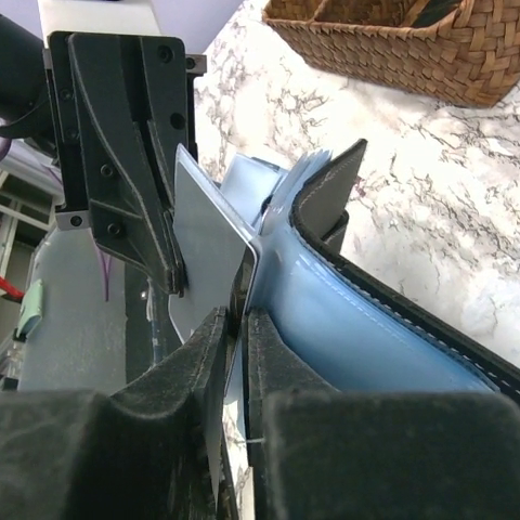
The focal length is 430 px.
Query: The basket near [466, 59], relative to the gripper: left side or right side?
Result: right
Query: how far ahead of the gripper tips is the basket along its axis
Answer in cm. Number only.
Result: 18.5
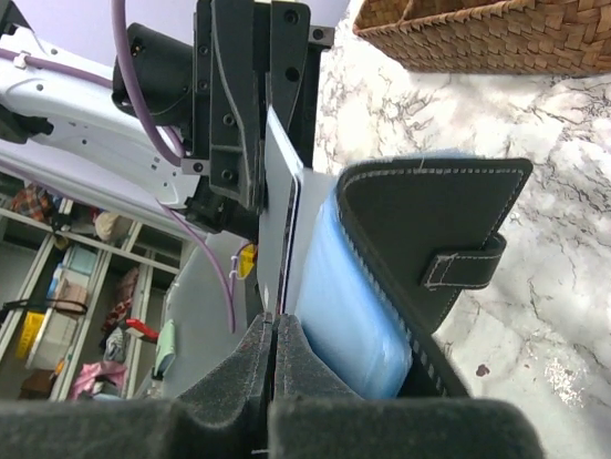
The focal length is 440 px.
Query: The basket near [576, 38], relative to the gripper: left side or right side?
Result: right
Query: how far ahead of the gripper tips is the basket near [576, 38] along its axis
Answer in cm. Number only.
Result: 18.0
